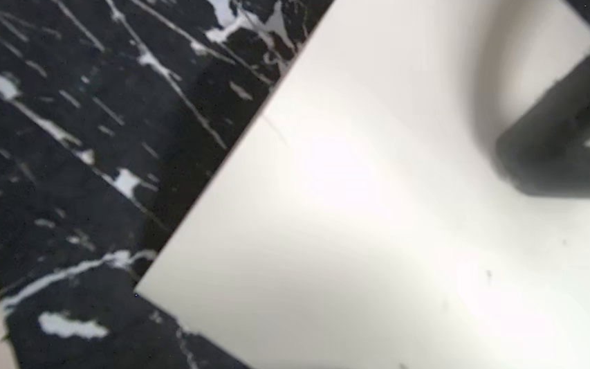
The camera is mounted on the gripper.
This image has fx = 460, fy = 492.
Please estimate how far the point at (156, 246) lies from the point at (401, 214). (in inches) Use a full sentence.
The point at (401, 214) lies at a distance from the point at (156, 246) of about 1.9 inches.

Work out how far the point at (501, 156) is from the point at (288, 173). (in inches) Use a full sentence.
The point at (501, 156) and the point at (288, 173) sit about 1.8 inches from each other.

Where along the depth axis is the point at (252, 176), counting from the camera, in inches? Use a full sentence.
Measured from the camera, the point at (252, 176) is 3.6 inches away.

How far from the camera would you say the point at (16, 31) is, in inches? Use a full sentence.
Seen from the camera, the point at (16, 31) lies at a depth of 3.6 inches.

In three-dimensional space, how far apart are the point at (88, 203) and the point at (252, 176), in inches? Use a full sentence.
As the crow flies, the point at (88, 203) to the point at (252, 176) is 1.2 inches.

